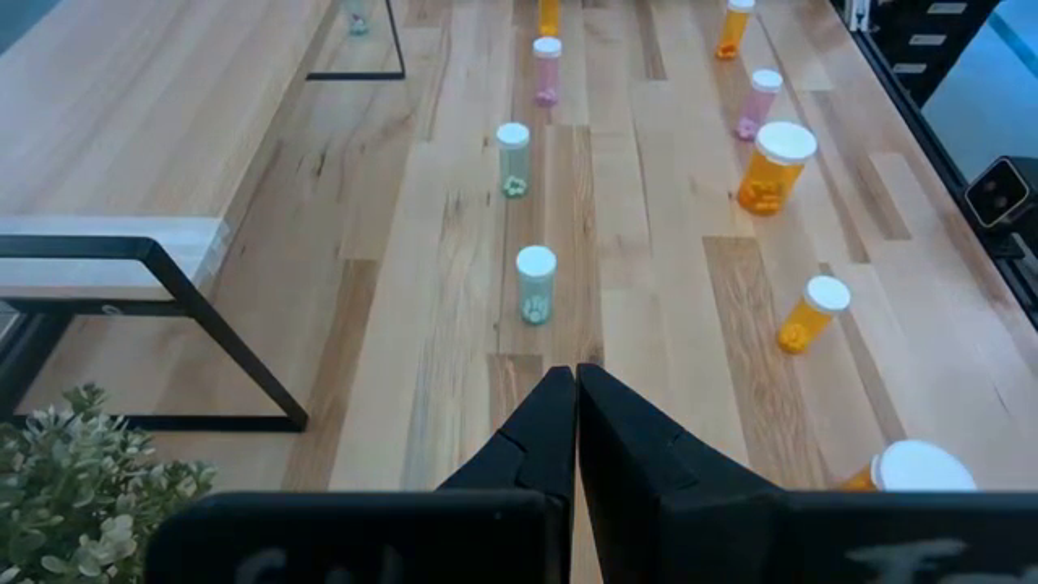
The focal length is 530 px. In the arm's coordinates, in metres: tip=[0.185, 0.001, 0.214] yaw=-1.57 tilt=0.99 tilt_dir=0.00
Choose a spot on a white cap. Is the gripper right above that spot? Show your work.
White cap: at (913, 468)
Spot straight below the gripper: (541, 577)
Gap right in the image ≈ 0.189 m
Gap up in the image ≈ 0.039 m
Image right, in the arm's axes = (cos(yaw), sin(yaw)) = (cos(-1.57), sin(-1.57)) = (0.001, -1.000)
Image up, in the arm's axes = (-sin(yaw), cos(yaw)) = (1.000, 0.001)
Move = gap right · image right + gap up · image up = 0.189 · (0.001, -1.000) + 0.039 · (1.000, 0.001) = (0.039, -0.189) m
Goal = tip + move = (0.185, 0.001) + (0.039, -0.189) = (0.224, -0.188) m
Distance to move = √(0.039² + (-0.189)²) = 0.193 m
Lined up (within 0.02 m)? 0.193 ≥ 0.02, so no
